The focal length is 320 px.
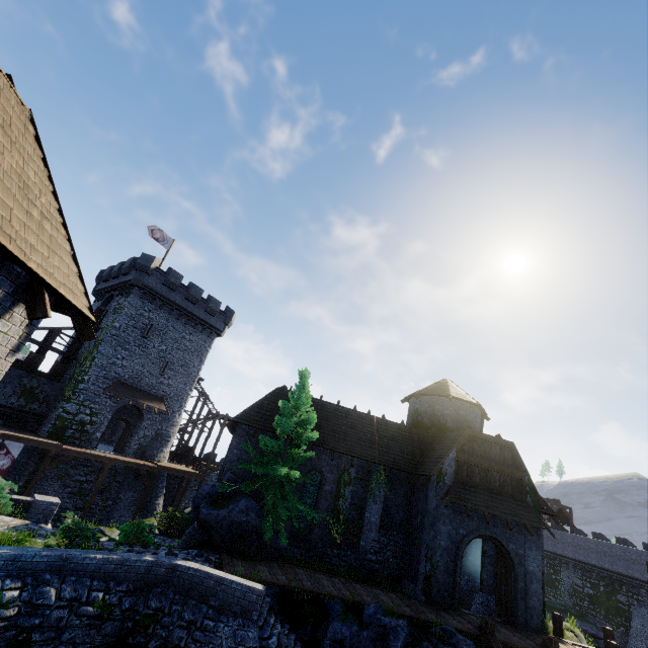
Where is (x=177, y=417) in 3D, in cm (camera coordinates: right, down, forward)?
(-1470, 941, 3256)

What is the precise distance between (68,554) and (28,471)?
2021 cm

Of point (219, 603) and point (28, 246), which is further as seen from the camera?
point (219, 603)

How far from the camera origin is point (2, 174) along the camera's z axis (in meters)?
5.09

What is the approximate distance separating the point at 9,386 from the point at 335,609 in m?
27.5

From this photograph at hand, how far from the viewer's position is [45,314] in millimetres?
5652

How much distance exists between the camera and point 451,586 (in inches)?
648

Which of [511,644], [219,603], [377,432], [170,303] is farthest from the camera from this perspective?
[170,303]

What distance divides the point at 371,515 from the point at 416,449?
537 cm

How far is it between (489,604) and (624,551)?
88.0 feet

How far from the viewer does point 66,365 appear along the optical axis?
1105 inches

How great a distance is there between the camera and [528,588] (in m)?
17.0

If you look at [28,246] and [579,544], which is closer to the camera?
[28,246]

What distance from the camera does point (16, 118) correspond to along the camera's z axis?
5.96 m

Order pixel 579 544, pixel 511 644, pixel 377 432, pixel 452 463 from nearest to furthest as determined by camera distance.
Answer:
1. pixel 511 644
2. pixel 452 463
3. pixel 377 432
4. pixel 579 544

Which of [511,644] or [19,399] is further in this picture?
[19,399]

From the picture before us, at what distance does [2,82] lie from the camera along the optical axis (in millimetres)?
5777

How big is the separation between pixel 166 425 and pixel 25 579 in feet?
82.2

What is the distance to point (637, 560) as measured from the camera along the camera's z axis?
31.9 meters

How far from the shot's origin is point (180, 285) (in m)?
33.1

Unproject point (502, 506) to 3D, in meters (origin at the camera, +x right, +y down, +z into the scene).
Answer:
(9.91, 10.14, 17.97)

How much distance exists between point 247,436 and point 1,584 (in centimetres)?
1299

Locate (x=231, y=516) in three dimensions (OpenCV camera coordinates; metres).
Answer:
(-4.33, 9.02, 15.15)
